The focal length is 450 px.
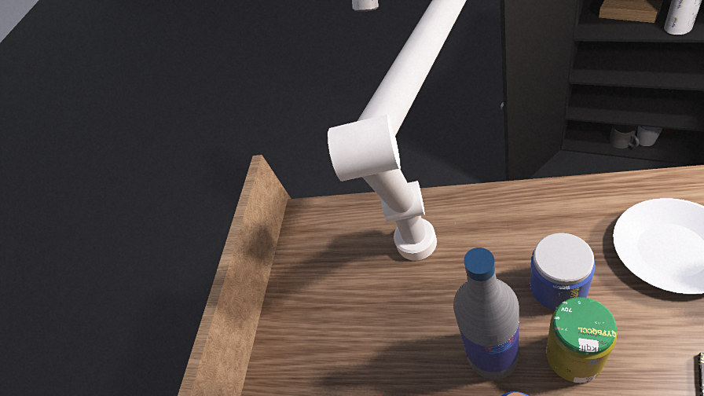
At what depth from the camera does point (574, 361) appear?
0.560 m

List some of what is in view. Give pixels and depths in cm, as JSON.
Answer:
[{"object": "plate", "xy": [664, 243], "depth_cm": 70.3}, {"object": "bottle", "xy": [487, 317], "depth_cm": 50.6}, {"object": "jar", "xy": [561, 269], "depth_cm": 62.3}]

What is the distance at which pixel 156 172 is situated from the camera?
239.6 centimetres

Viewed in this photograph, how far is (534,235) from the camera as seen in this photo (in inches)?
30.59

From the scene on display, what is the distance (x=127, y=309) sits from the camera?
1.906 m

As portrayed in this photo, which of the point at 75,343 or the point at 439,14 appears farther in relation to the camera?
the point at 75,343

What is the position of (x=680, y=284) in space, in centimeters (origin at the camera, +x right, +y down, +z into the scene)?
(47.7, 12.5, 65.5)

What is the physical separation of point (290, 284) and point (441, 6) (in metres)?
0.549

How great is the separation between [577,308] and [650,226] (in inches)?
10.81

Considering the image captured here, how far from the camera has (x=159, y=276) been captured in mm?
1964

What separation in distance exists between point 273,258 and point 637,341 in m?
0.629

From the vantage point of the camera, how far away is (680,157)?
158.1cm

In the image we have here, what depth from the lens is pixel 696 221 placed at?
701mm

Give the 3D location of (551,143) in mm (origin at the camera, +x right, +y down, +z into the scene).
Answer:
(742, -203, 1669)

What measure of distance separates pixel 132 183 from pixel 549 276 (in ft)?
7.542

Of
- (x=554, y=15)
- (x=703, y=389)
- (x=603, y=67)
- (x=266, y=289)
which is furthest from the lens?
(x=603, y=67)

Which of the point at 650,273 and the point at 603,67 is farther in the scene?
the point at 603,67

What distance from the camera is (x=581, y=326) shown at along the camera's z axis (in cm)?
54.6
